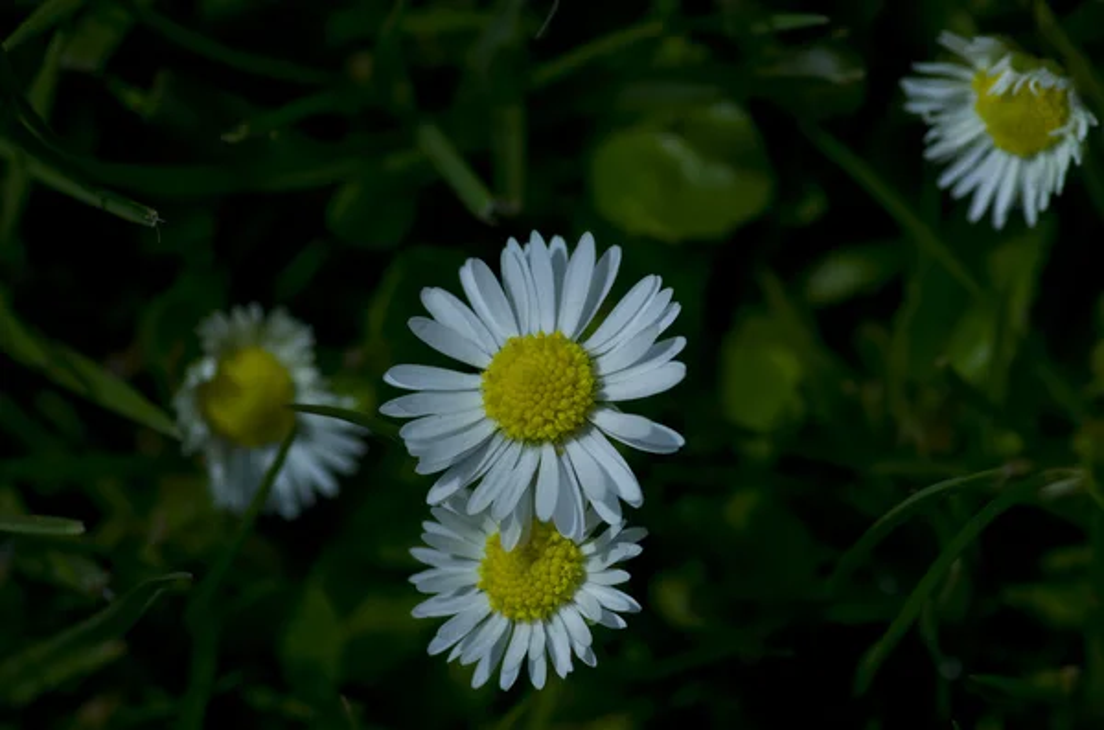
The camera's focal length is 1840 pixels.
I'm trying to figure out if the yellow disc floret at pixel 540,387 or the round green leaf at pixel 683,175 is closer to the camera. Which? yellow disc floret
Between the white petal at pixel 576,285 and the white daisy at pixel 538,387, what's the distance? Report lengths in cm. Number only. 0.8
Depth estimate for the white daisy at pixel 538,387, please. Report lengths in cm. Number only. 13.4
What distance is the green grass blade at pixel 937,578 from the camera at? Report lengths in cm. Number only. 13.7
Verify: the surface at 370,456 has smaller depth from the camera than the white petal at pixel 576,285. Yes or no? No
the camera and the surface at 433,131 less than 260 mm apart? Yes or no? Yes
